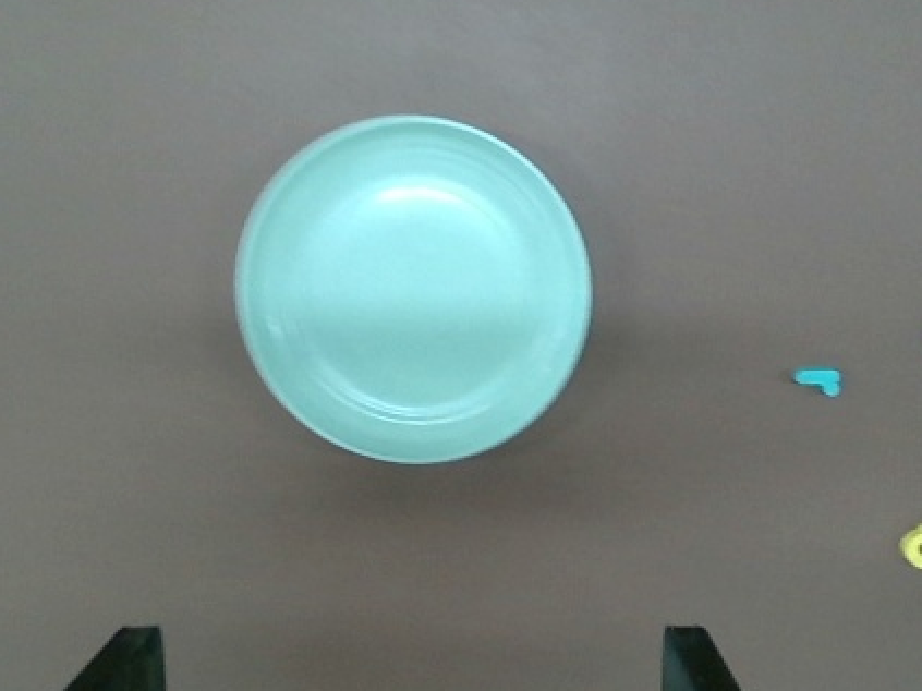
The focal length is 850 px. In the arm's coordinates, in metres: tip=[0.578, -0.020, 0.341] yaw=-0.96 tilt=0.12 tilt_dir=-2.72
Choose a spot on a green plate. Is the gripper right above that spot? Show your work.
Green plate: pixel (415, 288)
Going straight down, the gripper lands at: (464, 314)
Error right in the image ≈ -0.029 m
Error up in the image ≈ 0.016 m
Image right, in the arm's axes = (cos(yaw), sin(yaw)) = (cos(-0.96), sin(-0.96)) = (0.574, -0.819)
Image up, in the arm's axes = (-sin(yaw), cos(yaw)) = (0.819, 0.574)
Move = error right × image right + error up × image up = -0.029 × (0.574, -0.819) + 0.016 × (0.819, 0.574) = (-0.004, 0.033) m
Target = tip + move = (0.578, -0.020) + (-0.004, 0.033) = (0.574, 0.013) m
Distance to move = √((-0.004)² + 0.033²) = 0.033 m
Lined up (within 0.02 m)? 0.033 ≥ 0.02, so no
